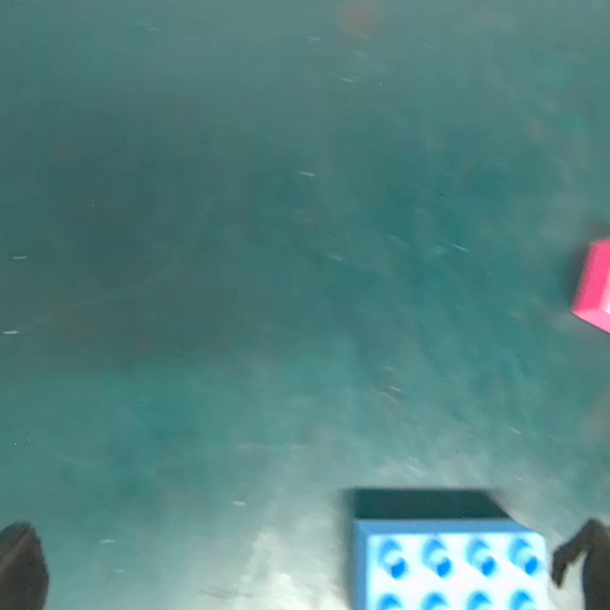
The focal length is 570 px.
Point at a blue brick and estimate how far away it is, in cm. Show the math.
Position in the image: (452, 577)
Opposite edges: (354, 580), (546, 579)
Size in the image = √((546 − 354)² + (580 − 579)²) = 192 px
Real size ≈ 6.6 cm
Depth = focal length × real size ÷ size in the image = 570 × 6.6 ÷ 192 = 19.6 cm
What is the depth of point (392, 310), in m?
0.220
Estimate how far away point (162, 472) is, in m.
0.194
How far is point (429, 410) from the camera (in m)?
0.215
